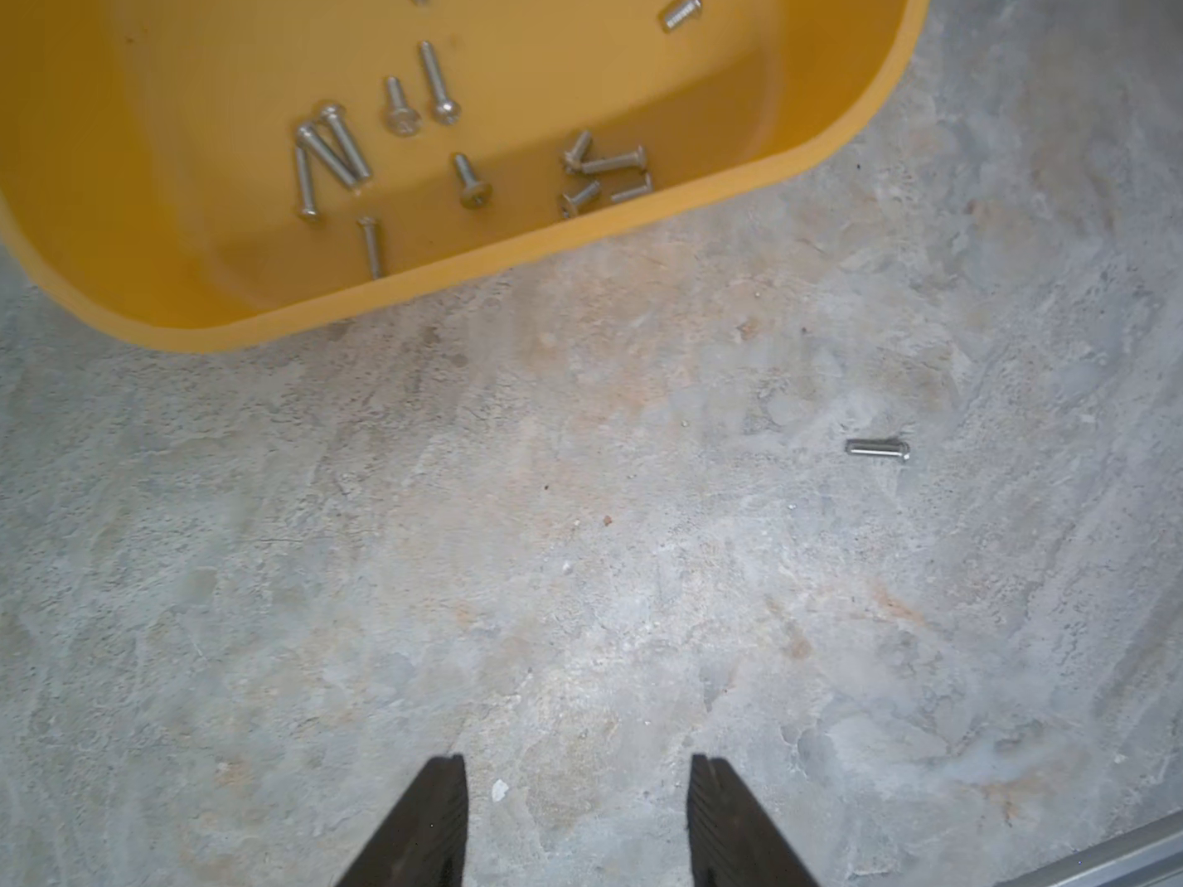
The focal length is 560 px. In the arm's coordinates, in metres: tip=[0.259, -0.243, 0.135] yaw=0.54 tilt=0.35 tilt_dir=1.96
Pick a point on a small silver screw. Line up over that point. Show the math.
Small silver screw: pixel (399, 117)
Spot straight below the gripper: (566, 553)
Offset right in the image: about -0.055 m
Offset up in the image: about 0.145 m
Image right, in the arm's axes = (cos(yaw), sin(yaw)) = (cos(0.54), sin(0.54)) = (0.858, 0.514)
Image up, in the arm's axes = (-sin(yaw), cos(yaw)) = (-0.514, 0.858)
Move = offset right * image right + offset up * image up = -0.055 * (0.858, 0.514) + 0.145 * (-0.514, 0.858) = (-0.122, 0.096) m
Goal = tip + move = (0.259, -0.243) + (-0.122, 0.096) = (0.137, -0.147) m
Distance to move = sqrt((-0.122)^2 + 0.096^2) = 0.155 m
Lined up already (within 0.02 m)? 0.155 >= 0.02, so no
